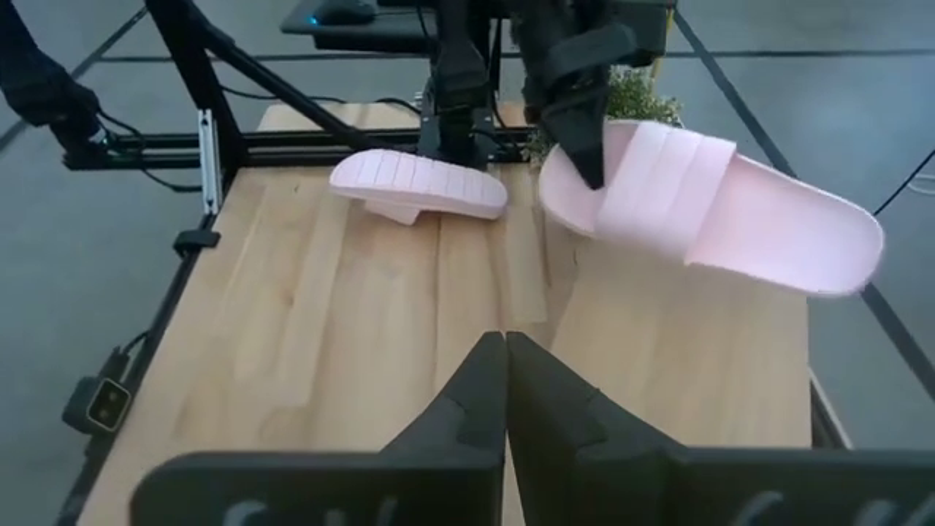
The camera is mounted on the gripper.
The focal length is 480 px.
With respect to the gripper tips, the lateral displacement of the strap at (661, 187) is 13 centimetres to the right.
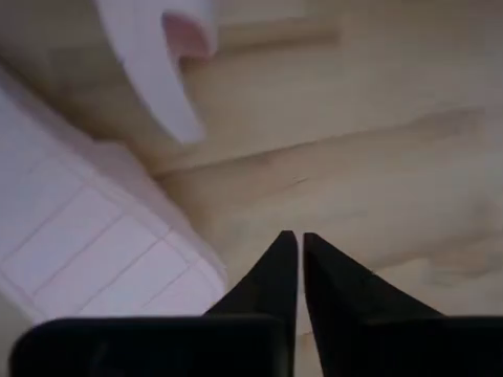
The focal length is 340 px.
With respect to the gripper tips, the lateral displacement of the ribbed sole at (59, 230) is 13 centimetres to the left.
